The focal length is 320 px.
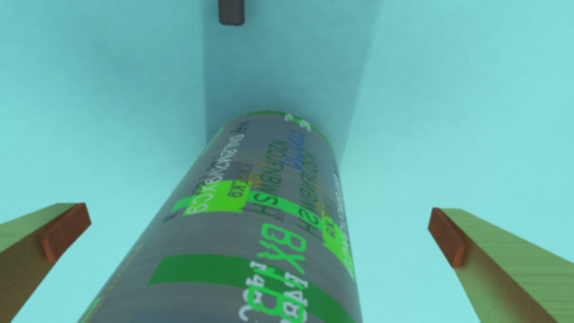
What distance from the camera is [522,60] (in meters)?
0.129

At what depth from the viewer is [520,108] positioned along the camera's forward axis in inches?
5.40

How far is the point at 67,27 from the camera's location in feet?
0.445

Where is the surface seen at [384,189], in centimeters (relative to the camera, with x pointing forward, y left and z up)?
(16.0, -4.9, -1.4)

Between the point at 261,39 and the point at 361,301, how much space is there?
0.530 ft

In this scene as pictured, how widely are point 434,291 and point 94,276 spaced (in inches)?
8.31

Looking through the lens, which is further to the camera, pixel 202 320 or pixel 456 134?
pixel 456 134

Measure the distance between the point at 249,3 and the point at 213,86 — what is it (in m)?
0.038

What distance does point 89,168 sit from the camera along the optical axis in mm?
167

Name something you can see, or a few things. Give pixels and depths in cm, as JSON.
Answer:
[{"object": "can", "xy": [244, 236], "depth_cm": 6.6}]

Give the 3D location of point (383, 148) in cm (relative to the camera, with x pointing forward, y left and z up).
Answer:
(15.0, -4.6, 0.6)

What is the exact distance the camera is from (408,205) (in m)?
0.163

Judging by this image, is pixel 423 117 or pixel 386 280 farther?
pixel 386 280

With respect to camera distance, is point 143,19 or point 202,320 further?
point 143,19

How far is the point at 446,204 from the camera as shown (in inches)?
6.34

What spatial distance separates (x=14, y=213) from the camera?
0.606ft

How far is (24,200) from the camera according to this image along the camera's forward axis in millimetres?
180

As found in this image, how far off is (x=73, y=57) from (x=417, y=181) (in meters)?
0.170
